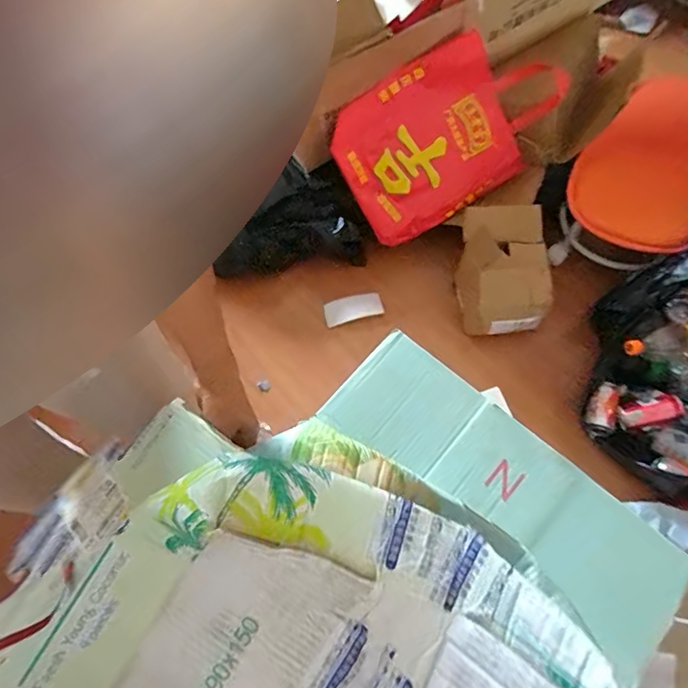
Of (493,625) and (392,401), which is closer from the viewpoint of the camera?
(493,625)

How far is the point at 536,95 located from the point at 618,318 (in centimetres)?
54.9

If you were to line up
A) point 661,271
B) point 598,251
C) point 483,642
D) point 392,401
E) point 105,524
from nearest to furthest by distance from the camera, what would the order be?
point 483,642 → point 105,524 → point 392,401 → point 661,271 → point 598,251

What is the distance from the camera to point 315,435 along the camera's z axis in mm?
533

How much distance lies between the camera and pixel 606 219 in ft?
3.794

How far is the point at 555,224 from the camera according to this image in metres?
1.222

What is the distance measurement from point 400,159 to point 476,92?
0.755 ft

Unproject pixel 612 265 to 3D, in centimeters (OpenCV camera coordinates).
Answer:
(64.0, -18.8, 114.3)

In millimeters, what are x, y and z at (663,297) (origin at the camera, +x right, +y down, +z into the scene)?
(697, -101, 1042)

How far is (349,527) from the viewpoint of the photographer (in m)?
0.408

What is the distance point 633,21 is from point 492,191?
1.092 metres

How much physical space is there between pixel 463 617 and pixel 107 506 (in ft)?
1.314

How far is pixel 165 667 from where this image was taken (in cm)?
42.3

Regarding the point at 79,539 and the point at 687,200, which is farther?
the point at 687,200

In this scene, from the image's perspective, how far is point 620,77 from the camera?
108.8 centimetres

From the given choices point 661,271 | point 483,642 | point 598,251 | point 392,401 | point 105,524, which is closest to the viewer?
point 483,642

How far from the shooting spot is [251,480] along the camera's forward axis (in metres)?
0.407

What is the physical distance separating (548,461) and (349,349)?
2.424 ft

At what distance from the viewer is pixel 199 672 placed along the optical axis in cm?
41.9

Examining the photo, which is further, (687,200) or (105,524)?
(687,200)

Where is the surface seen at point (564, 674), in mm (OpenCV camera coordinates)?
(152, 228, 330)

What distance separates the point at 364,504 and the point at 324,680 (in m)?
0.154

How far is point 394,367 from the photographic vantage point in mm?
629
